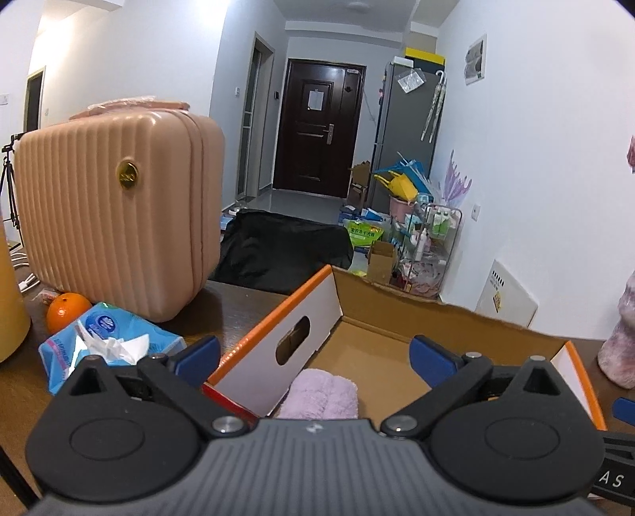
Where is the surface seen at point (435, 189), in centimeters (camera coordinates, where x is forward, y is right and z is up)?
(229.7, 100.2, 63.8)

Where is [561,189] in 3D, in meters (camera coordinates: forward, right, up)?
(0.748, 0.856, 0.263)

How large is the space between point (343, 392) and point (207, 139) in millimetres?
278

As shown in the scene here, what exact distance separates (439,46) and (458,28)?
0.667 m

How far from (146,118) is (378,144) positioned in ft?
8.699

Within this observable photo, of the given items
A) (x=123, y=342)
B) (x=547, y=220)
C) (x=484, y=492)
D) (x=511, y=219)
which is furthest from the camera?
(x=511, y=219)

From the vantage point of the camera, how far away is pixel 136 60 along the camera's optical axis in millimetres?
1925

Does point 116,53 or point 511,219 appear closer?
point 511,219

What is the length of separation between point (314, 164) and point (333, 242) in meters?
3.656

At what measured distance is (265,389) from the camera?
228 millimetres

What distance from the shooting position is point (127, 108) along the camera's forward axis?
26.5cm

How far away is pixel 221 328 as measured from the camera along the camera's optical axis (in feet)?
1.082

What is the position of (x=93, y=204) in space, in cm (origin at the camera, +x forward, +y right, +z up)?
(23.7, -22.9, 6.3)

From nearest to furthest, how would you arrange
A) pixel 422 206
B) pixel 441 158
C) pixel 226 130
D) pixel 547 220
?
pixel 547 220 → pixel 422 206 → pixel 441 158 → pixel 226 130

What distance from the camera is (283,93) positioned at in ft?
12.985

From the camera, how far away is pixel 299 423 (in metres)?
0.060

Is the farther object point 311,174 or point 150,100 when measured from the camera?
point 311,174

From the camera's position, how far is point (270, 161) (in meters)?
4.278

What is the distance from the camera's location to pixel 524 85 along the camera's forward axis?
0.937 meters

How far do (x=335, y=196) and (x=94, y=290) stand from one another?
444.6cm

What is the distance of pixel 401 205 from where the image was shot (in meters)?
2.308

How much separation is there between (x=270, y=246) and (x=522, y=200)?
3.500ft

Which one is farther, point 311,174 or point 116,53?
point 311,174
